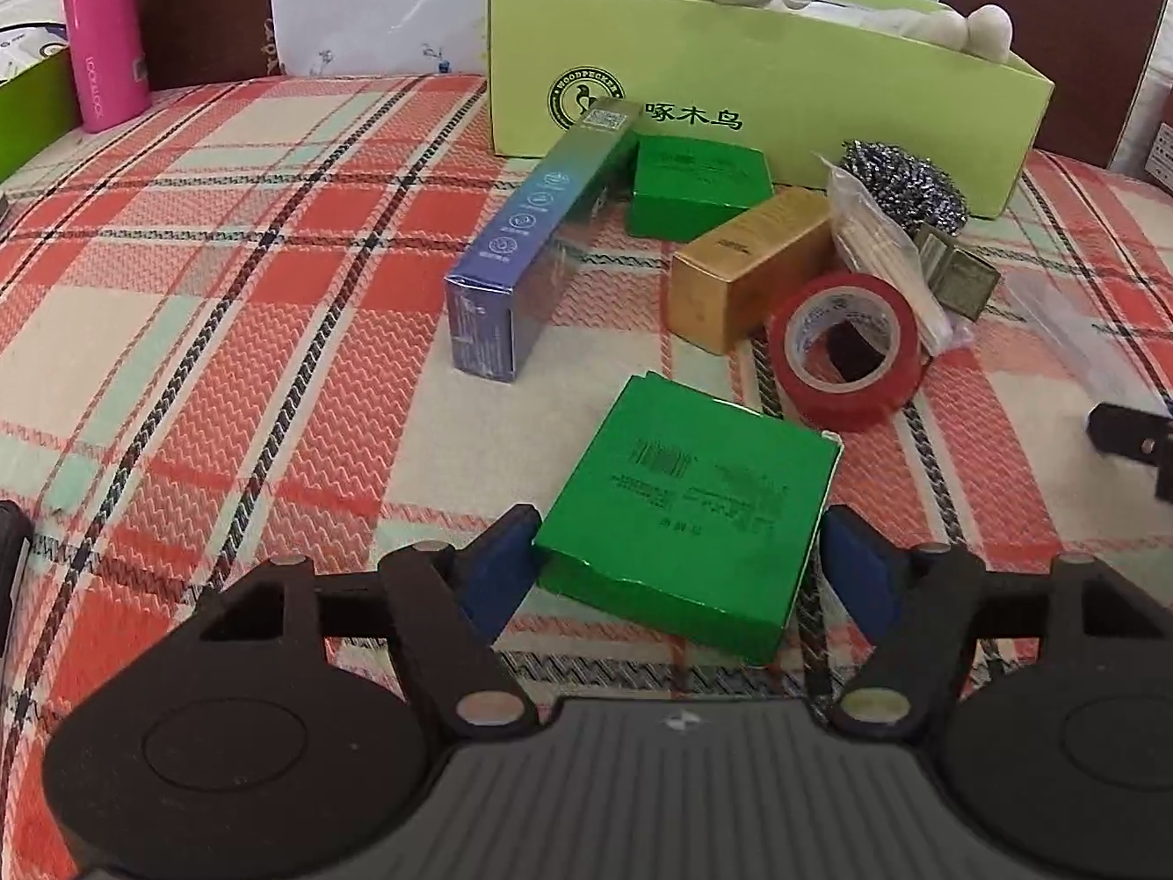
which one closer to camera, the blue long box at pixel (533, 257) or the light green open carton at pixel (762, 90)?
blue long box
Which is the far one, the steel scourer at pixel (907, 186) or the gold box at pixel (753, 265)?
steel scourer
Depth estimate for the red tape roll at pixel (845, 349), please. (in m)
0.221
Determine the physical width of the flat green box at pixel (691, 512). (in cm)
5.7
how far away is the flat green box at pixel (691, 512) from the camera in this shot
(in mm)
144
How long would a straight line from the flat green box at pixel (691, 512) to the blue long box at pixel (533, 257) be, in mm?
90
